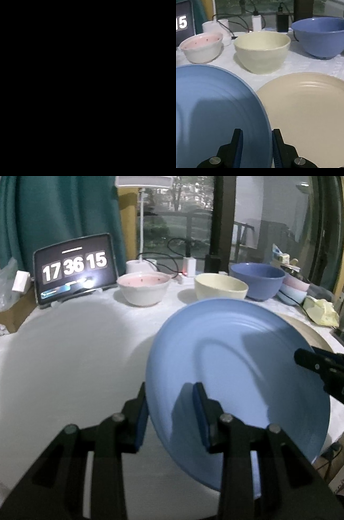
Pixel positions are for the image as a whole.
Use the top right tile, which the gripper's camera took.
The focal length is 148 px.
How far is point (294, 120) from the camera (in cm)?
21.0
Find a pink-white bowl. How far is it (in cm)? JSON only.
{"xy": [202, 49], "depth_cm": 32.1}
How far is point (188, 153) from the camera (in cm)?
12.8
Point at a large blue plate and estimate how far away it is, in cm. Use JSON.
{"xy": [191, 119], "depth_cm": 15.1}
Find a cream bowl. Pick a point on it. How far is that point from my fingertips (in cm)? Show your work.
Where the fingertips would meet: pixel (257, 134), depth ≈ 12.9 cm
Cream bowl: pixel (262, 51), depth ≈ 25.6 cm
Ahead = object depth − fingertip depth = 25.6 − 12.9 = 12.7 cm
Right of the fingertips ≈ 0.9 cm
Down from the fingertips ≈ -11.3 cm
Distance = √(ahead² + right² + down²) = √(12.7² + 0.9² + (-11.3)²) = 17.0 cm
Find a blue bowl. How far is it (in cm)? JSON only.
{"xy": [323, 35], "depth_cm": 27.0}
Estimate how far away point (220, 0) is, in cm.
170.0
